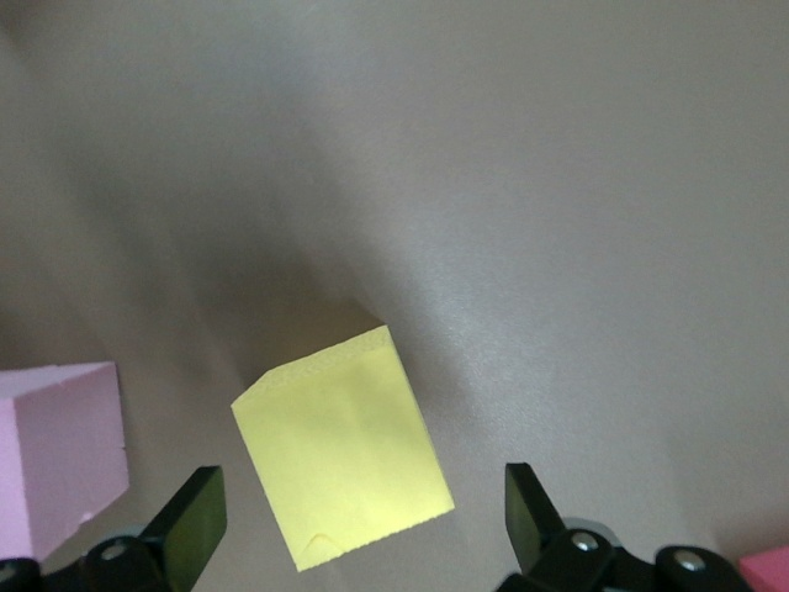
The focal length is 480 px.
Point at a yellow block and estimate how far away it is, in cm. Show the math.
Location: (329, 422)
Opposite edges: (261, 480), (420, 418)
Size in the image = √((420 - 261)² + (480 - 418)²) = 171 px
True size ≈ 5.7 cm
Distance = focal length × true size / size in the image = 480 × 5.7 / 171 = 16.0 cm
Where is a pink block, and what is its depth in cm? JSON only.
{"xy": [64, 471], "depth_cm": 17.7}
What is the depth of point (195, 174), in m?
0.21
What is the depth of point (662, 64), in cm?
22.0
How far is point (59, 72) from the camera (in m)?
0.21
